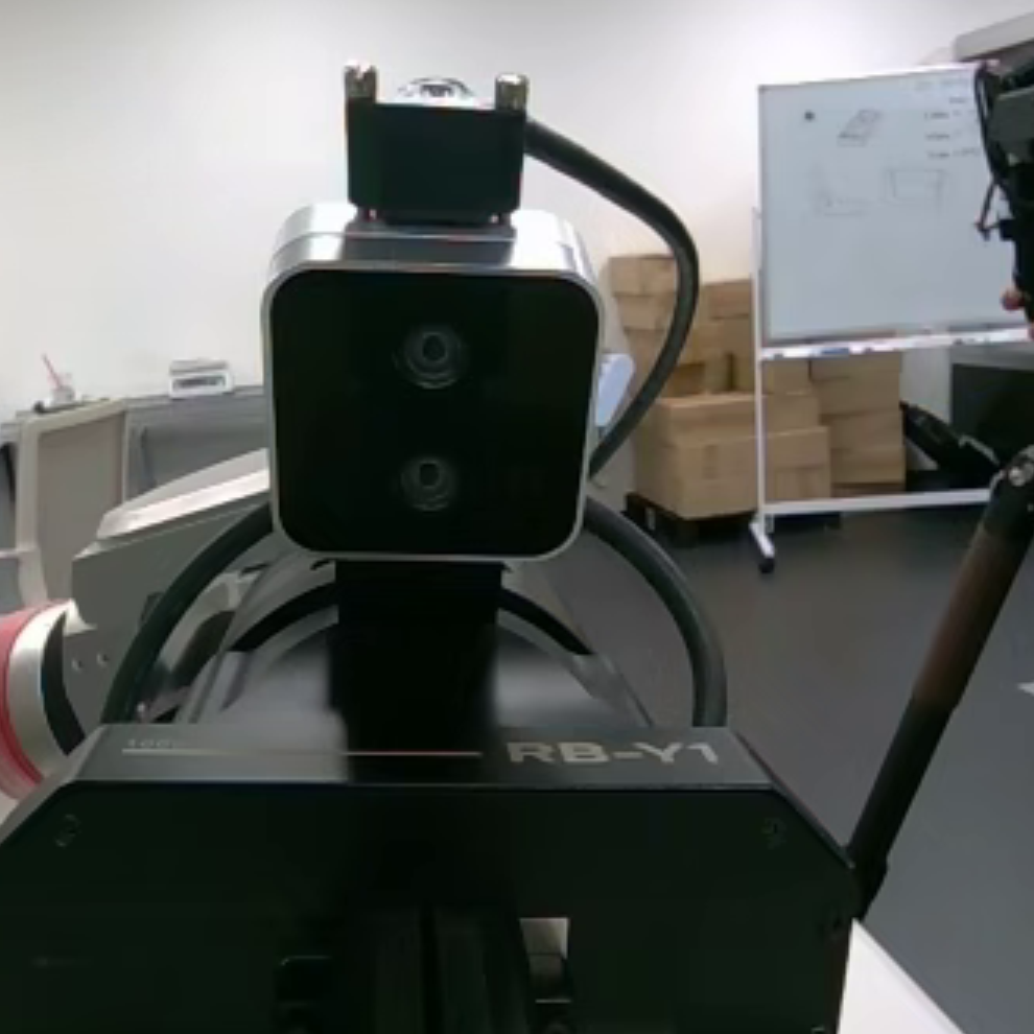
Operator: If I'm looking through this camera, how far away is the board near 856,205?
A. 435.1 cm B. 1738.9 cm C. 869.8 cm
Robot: A
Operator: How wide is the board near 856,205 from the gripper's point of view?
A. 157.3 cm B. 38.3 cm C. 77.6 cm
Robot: C
